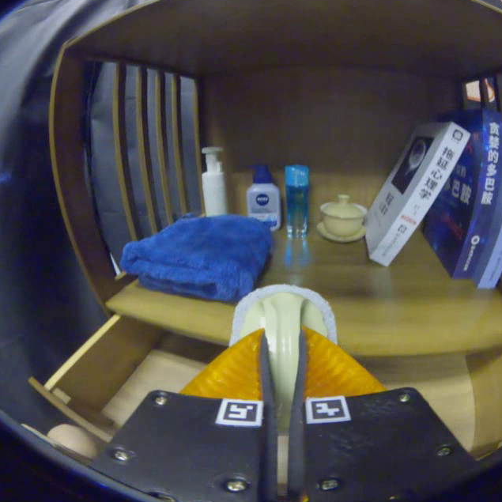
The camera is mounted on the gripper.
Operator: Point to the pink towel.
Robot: There isn't a pink towel in this view.
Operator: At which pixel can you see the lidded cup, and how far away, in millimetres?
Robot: x=342, y=218, 405 mm
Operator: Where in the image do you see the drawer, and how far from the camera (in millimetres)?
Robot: x=103, y=368, 234 mm
